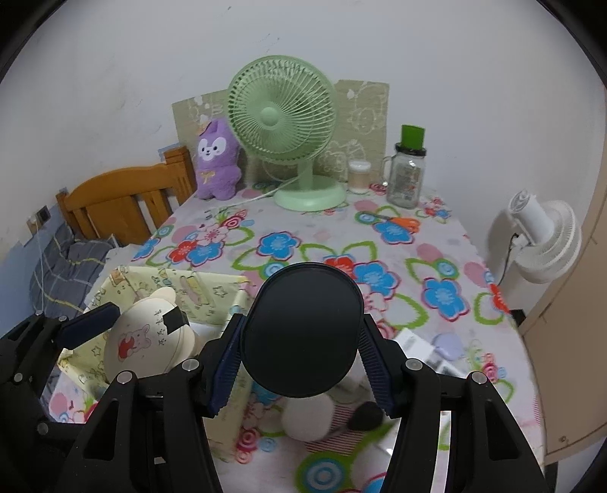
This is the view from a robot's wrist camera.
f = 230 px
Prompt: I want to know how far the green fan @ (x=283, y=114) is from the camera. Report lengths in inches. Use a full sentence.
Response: The depth of the green fan @ (x=283, y=114) is 12.9 inches.

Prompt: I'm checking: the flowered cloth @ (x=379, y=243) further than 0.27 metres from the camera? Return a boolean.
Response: true

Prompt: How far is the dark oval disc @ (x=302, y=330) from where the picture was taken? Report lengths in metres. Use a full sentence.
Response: The dark oval disc @ (x=302, y=330) lies at roughly 0.107 metres from the camera.

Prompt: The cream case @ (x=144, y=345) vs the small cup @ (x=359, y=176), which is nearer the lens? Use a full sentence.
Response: Of the cream case @ (x=144, y=345) and the small cup @ (x=359, y=176), the one in front from the camera's view is the cream case.

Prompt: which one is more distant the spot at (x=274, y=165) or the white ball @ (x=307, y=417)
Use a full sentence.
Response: Between the spot at (x=274, y=165) and the white ball @ (x=307, y=417), the one lying at greater depth is the spot at (x=274, y=165).

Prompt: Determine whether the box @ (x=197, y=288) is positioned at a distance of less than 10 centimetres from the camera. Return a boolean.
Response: false

